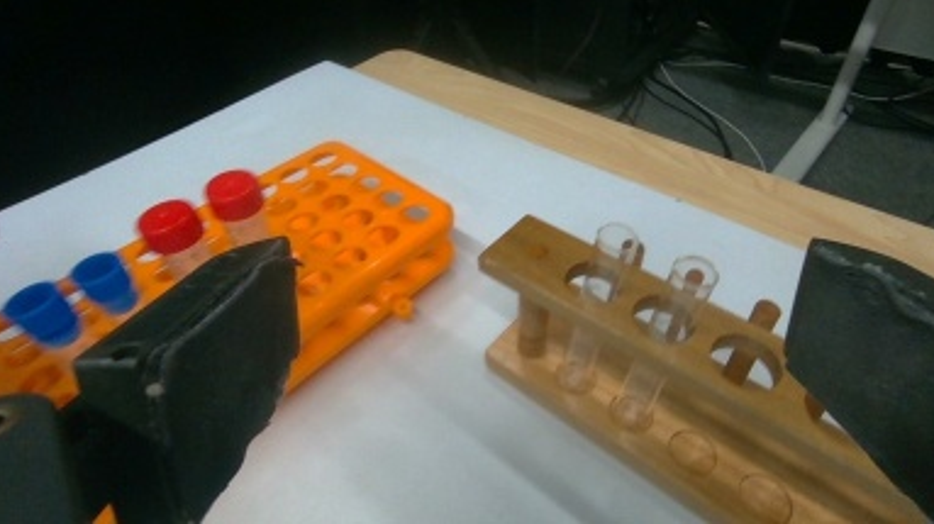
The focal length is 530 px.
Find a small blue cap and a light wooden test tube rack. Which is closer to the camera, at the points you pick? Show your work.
Small blue cap: pixel (37, 308), depth ≈ 17.0 cm
Light wooden test tube rack: pixel (737, 447), depth ≈ 22.8 cm
Compare the depths: 17.0 < 22.8
Answer: small blue cap
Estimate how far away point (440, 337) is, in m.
0.297
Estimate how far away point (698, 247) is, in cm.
33.7
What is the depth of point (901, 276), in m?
0.072
